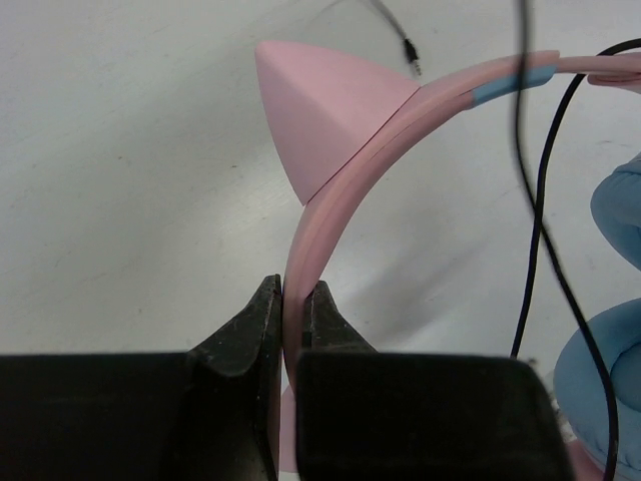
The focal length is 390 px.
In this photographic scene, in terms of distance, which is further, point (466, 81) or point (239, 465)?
point (466, 81)

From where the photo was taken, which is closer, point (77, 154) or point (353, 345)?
point (353, 345)

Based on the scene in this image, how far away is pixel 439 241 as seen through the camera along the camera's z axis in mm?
339

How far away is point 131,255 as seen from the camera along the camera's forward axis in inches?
12.00

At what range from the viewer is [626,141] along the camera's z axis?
1.206 feet

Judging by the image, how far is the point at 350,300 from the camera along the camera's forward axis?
12.84 inches

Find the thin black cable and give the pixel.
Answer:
(539,217)

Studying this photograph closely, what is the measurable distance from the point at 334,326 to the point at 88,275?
0.270 metres

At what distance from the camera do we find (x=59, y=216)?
0.980 feet

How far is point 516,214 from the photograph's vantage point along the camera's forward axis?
1.146 feet

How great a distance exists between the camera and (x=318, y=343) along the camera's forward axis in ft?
0.280

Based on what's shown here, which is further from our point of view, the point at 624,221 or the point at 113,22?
the point at 113,22

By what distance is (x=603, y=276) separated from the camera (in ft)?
1.175

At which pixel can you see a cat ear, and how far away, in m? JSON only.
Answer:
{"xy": [321, 110], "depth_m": 0.112}

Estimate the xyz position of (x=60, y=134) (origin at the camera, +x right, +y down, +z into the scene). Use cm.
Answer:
(-19.6, -8.5, 30.1)

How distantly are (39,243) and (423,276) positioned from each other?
30.6 cm

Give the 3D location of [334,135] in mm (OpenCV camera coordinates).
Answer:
(6, -31, 111)

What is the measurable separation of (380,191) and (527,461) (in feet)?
1.026

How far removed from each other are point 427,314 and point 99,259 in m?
0.268

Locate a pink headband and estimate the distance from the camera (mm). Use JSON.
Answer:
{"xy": [341, 199], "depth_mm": 114}
